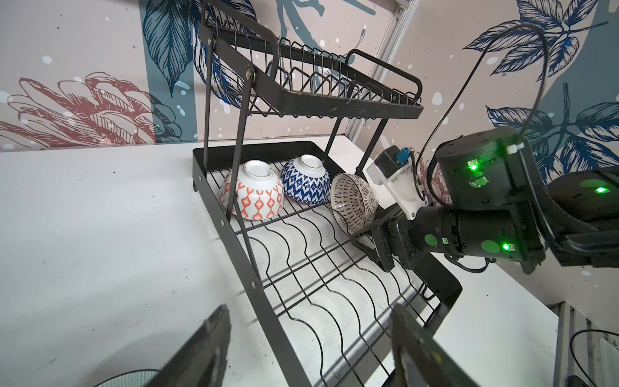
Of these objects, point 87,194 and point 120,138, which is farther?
point 120,138

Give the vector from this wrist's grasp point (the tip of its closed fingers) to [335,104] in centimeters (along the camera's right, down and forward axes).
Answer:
(2.5, -12.5, 10.8)

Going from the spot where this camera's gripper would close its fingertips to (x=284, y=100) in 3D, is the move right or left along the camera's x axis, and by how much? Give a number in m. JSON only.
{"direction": "left", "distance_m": 0.019}

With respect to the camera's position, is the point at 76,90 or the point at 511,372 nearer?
the point at 511,372

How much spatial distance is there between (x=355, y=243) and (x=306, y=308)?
119 millimetres

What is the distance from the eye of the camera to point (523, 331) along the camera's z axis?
400 mm

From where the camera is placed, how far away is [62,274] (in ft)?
0.811

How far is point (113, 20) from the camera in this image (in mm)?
358

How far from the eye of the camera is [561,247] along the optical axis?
183 mm

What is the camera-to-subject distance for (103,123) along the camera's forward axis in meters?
0.423

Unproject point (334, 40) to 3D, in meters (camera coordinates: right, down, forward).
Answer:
(0.074, -0.394, 0.614)

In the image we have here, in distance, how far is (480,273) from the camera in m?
0.482

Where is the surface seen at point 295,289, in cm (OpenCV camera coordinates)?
(-1.8, 13.3, 30.7)

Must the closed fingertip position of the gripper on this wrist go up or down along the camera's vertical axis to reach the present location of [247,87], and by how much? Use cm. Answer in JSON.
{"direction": "up", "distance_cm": 13.7}

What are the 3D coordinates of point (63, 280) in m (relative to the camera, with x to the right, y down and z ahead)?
(-0.275, 0.096, 0.244)

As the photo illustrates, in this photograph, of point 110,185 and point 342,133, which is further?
point 342,133

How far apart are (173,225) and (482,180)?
0.399 metres

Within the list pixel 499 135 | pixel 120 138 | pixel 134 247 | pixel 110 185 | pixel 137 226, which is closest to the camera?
pixel 499 135

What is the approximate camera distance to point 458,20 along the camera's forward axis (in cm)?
56.2

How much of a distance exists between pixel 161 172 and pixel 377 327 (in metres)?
0.438

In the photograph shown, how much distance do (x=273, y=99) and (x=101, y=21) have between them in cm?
39.7

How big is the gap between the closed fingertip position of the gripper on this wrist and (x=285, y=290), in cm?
22.6

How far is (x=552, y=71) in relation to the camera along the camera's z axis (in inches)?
17.87

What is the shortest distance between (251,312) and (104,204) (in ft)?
0.882

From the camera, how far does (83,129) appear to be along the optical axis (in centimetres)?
40.9

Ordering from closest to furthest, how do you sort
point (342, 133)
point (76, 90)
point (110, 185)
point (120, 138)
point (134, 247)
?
point (134, 247) < point (110, 185) < point (76, 90) < point (120, 138) < point (342, 133)

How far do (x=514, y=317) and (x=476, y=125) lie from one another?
0.419 meters
